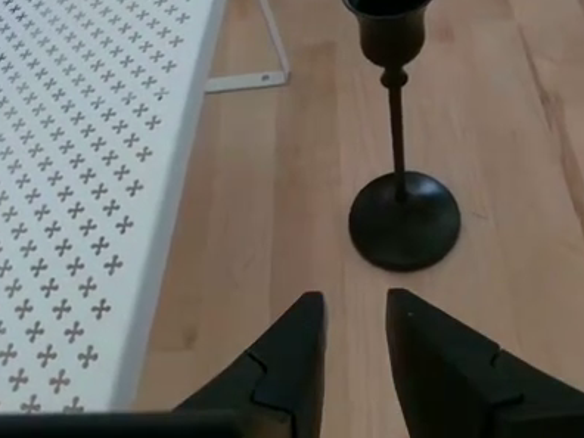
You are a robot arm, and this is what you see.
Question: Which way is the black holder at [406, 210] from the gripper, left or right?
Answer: right

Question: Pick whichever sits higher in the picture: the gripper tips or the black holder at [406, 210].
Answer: the black holder at [406, 210]

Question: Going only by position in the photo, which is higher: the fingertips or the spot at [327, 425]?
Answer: the fingertips

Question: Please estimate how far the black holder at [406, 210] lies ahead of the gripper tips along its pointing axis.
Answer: 182 millimetres

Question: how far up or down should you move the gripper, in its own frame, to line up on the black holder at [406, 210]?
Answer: 37 millimetres down

